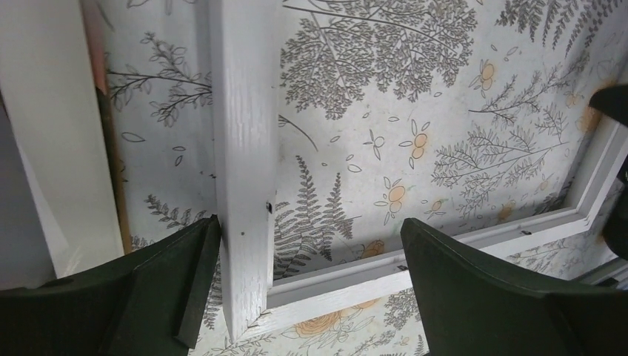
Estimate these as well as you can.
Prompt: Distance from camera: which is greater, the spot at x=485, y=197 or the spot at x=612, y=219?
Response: spot at x=612, y=219

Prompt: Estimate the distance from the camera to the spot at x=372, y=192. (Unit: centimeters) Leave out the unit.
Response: 19.7

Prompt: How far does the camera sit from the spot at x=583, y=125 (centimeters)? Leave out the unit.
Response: 27.3

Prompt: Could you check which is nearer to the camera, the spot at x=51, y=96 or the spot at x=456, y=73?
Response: spot at x=51, y=96

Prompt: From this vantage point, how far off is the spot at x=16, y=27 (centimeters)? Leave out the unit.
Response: 10.0

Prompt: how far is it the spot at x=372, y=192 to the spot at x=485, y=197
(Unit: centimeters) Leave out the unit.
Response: 11.6

